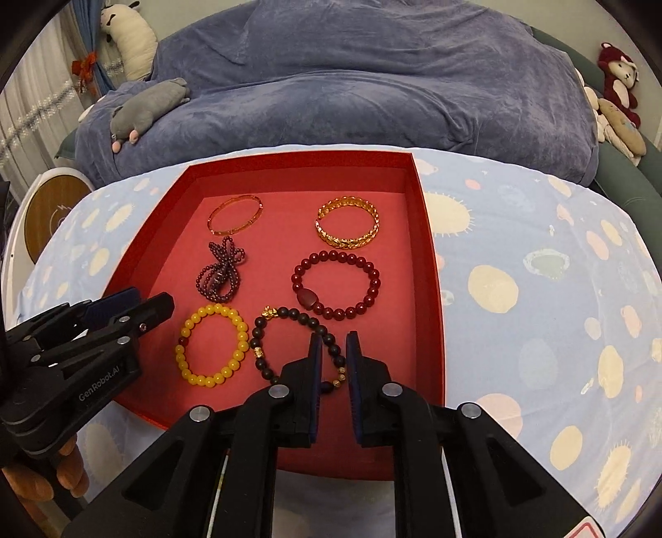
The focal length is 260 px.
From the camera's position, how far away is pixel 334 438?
0.427 feet

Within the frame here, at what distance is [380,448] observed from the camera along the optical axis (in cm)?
12.3

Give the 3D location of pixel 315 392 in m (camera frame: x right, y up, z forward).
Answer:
(-0.006, -0.037, 0.079)

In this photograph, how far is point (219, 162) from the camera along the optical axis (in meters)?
0.23

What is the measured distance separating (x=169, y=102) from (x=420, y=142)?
42.21 inches

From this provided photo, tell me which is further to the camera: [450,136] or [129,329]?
[450,136]

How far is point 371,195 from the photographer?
246mm

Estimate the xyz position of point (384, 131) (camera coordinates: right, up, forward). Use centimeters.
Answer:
(14.8, 42.0, 63.5)

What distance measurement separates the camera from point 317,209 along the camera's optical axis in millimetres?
242

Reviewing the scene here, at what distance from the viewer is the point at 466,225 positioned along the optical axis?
218 mm

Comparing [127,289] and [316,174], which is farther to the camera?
[316,174]

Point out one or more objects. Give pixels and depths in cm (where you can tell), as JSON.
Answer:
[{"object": "shallow red cardboard tray", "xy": [430, 265], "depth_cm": 14.1}, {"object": "purple strand", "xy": [221, 271]}, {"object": "pale blue cloth", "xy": [538, 290], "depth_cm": 17.1}]

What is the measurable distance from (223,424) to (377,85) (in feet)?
2.85

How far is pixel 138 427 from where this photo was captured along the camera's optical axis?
0.431 feet

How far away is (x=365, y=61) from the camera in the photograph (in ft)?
2.44

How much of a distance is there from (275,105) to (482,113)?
2.063ft

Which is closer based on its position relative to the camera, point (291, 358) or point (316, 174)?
point (291, 358)
